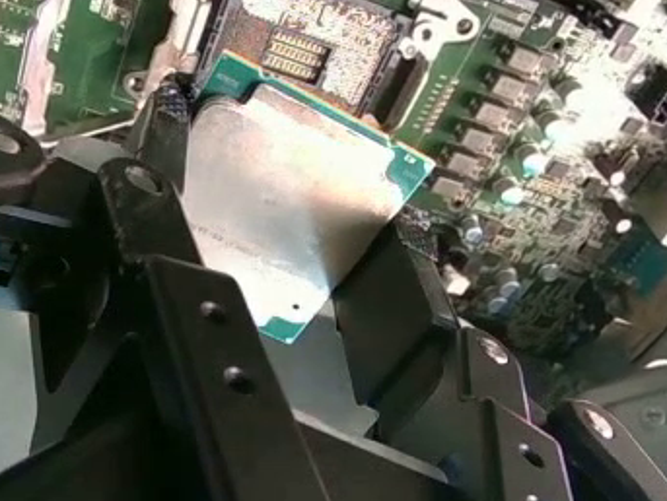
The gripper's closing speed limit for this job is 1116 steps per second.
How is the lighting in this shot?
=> Bright, with overexposed patches at upper right
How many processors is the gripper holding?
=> The gripper is holding one processor.
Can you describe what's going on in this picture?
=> A black robotic gripper is holding a processor with a silvery metal lid and a green edge near a socket on a green circuit board.
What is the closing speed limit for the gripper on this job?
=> The closing speed limit is 1116 steps per second.
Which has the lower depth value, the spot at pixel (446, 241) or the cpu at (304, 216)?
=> The cpu at (304, 216)
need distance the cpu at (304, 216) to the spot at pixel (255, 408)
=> 0.073 meters
